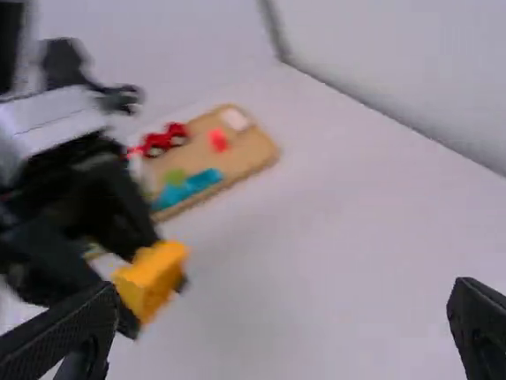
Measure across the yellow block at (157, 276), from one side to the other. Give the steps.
Actual size ≈ 2.9 cm
Edges: (136, 253), (172, 293)
Size in pixels = √((172 − 136)² + (293 − 253)²) = 54 px
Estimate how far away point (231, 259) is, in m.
0.422
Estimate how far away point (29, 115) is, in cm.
13.7
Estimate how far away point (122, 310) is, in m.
0.172
